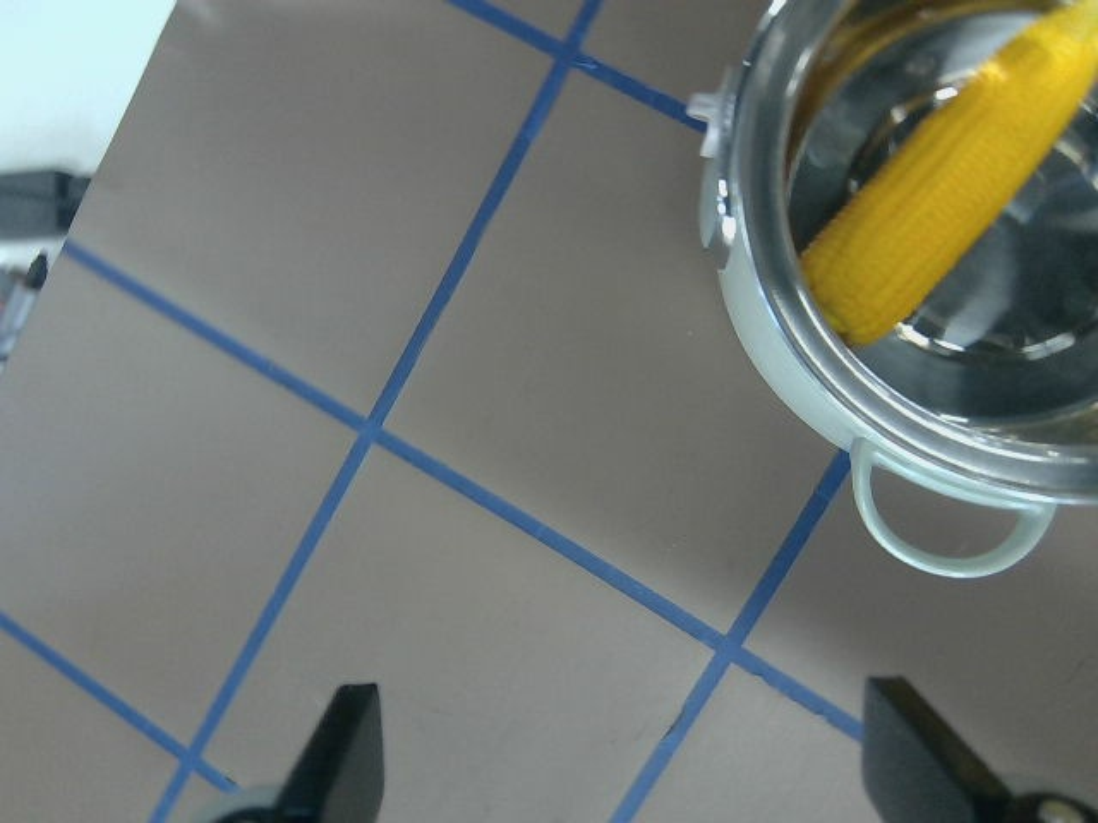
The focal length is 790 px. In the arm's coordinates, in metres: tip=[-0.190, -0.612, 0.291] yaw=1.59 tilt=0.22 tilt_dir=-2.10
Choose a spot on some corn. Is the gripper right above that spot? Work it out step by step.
Corn: pixel (939, 192)
Spot straight below the gripper: (673, 521)
Offset right in the image ≈ 0.112 m
Offset up in the image ≈ 0.146 m
Image right, in the arm's axes = (cos(yaw), sin(yaw)) = (cos(1.59), sin(1.59)) = (-0.019, 1.000)
Image up, in the arm's axes = (-sin(yaw), cos(yaw)) = (-1.000, -0.019)
Move = offset right × image right + offset up × image up = 0.112 × (-0.019, 1.000) + 0.146 × (-1.000, -0.019) = (-0.148, 0.109) m
Goal = tip + move = (-0.190, -0.612) + (-0.148, 0.109) = (-0.338, -0.503) m
Length of the move = √((-0.148)² + 0.109²) = 0.184 m
Lined up (within 0.02 m)? 0.184 ≥ 0.02, so no
